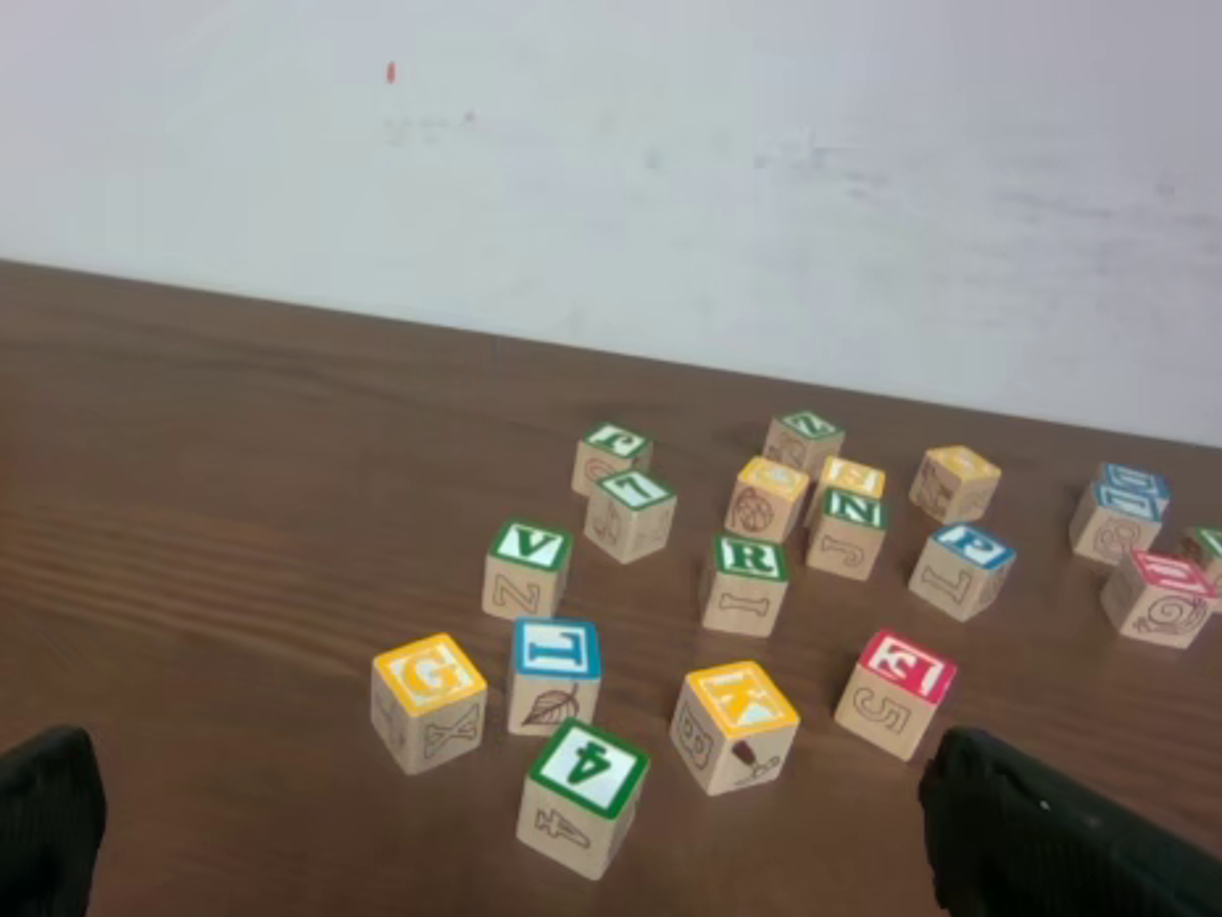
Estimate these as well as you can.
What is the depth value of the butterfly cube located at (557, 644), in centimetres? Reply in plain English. The range from the camera to the butterfly cube located at (557, 644) is 30.8 cm.
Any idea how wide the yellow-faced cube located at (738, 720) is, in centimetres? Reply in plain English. The yellow-faced cube located at (738, 720) has a width of 4.4 cm.
